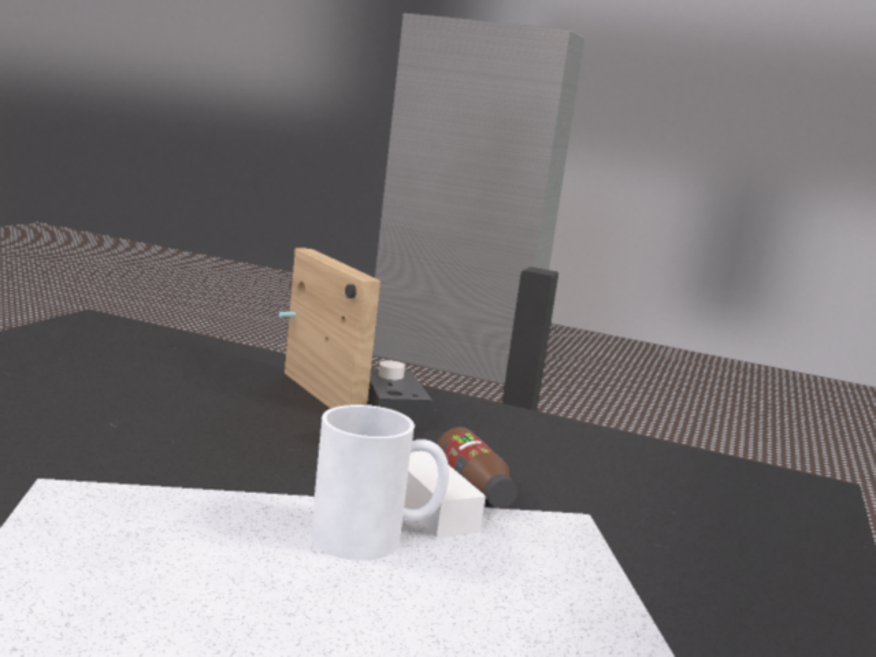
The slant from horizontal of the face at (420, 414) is 90°.
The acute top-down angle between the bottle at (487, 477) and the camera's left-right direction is 68°.
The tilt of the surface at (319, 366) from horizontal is 90°.
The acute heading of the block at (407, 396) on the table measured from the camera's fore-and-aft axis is 16°.
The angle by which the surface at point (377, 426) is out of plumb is 0°.
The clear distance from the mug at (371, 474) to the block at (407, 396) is 9.5 inches.
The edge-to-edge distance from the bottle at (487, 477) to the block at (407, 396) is 4.5 inches.
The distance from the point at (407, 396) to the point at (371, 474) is 13.3 inches.
